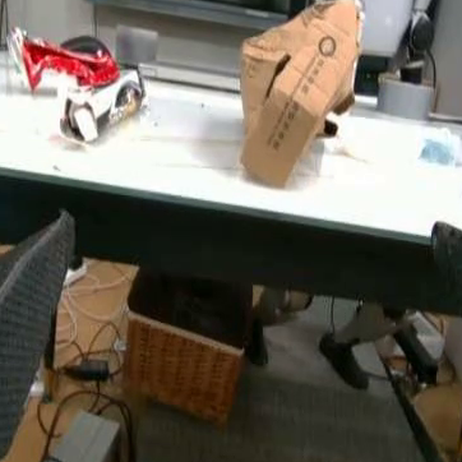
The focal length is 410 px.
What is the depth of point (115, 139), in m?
0.348
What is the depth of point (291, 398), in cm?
121.4
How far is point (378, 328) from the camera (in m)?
1.226
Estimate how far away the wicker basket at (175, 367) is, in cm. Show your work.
Real size ≈ 29.3 cm
Endpoints: (126, 351), (235, 388)
Size in the image = √((235 − 126)² + (388 − 351)²) = 115 px
Depth = focal length × real size ÷ size in the image = 410 × 29.3 ÷ 115 = 104.5 cm
